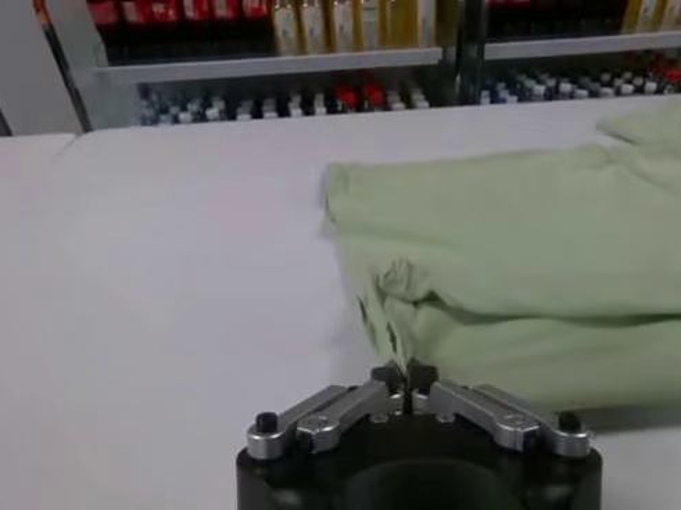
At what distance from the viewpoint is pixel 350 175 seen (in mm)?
453

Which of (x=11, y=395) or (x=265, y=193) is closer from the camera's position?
(x=11, y=395)

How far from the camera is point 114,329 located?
1.028 feet

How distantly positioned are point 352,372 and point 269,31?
1.136 metres

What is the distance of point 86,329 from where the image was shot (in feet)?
1.034

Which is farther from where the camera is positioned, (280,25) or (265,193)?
(280,25)

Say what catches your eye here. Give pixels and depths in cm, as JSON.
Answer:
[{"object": "shirt", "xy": [569, 248], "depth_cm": 34.5}]

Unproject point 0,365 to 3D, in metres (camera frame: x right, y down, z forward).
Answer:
(-0.208, 0.068, 0.295)

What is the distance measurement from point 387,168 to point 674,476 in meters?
0.342

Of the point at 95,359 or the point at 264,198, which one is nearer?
the point at 95,359

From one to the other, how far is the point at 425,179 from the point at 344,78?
3.515 ft

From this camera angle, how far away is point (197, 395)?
26.7 cm

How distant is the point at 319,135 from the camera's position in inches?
21.78

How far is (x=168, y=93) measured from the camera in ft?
4.781

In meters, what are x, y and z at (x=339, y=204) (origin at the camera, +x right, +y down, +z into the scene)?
(0.000, -0.045, 0.412)

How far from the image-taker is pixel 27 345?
1.005ft

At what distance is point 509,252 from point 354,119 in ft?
1.037

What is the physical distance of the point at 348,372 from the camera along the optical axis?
0.893ft
